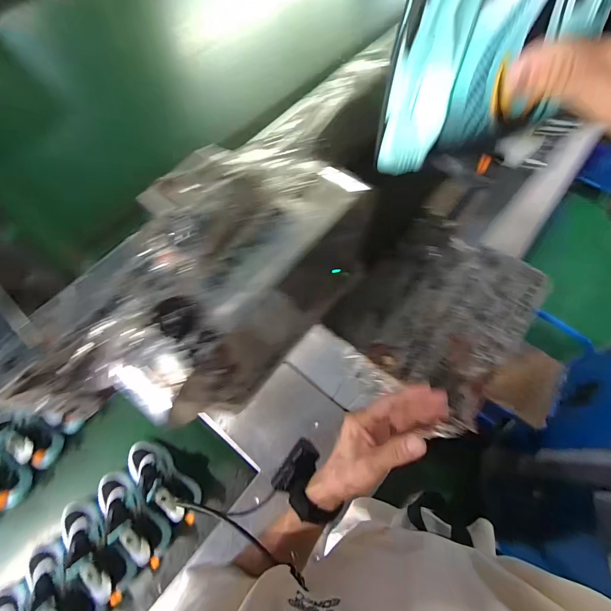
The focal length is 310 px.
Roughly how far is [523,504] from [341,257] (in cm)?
140.9

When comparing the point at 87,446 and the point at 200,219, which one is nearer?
the point at 200,219

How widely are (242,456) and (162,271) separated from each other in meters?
0.668

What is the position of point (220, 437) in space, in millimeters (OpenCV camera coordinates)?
(-211, 326, 773)

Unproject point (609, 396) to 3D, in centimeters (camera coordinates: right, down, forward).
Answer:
(107.1, 32.2, 110.1)

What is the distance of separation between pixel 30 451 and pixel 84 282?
0.755 metres

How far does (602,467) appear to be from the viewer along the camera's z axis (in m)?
0.777

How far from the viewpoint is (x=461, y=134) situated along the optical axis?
0.617ft

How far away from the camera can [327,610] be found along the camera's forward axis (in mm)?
259

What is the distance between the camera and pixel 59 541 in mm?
690

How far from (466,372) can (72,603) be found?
0.865 m

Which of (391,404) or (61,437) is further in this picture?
(61,437)

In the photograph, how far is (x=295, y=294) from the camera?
1.290ft

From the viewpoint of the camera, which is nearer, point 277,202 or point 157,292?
point 157,292

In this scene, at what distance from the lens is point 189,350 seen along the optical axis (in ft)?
0.706

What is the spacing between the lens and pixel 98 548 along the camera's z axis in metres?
0.651

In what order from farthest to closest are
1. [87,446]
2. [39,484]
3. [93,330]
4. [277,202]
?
[87,446]
[39,484]
[277,202]
[93,330]

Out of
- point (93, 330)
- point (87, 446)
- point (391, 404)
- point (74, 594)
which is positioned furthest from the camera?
point (87, 446)

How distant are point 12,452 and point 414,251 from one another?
37.76 inches

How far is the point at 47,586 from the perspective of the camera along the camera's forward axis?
642 millimetres

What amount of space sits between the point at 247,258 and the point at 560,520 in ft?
3.747

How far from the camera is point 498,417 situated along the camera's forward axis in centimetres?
131.8

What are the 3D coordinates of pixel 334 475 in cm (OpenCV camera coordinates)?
(3.1, 18.7, 34.3)
